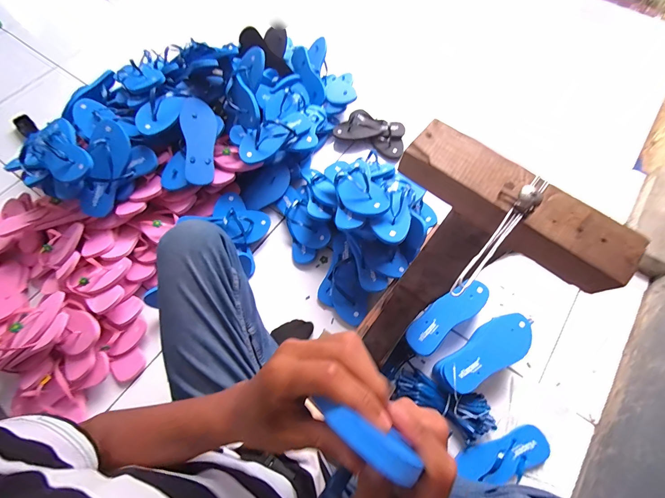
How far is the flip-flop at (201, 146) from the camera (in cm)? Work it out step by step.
Opposite edges: (198, 98), (198, 185)
Real size ≈ 23.3 cm
Size in pixels = 185 - 98 = 87 px
Focal length ≈ 300 px
Distance from the camera = focal length * real size / size in pixels = 300 * 23.3 / 87 = 80.3 cm
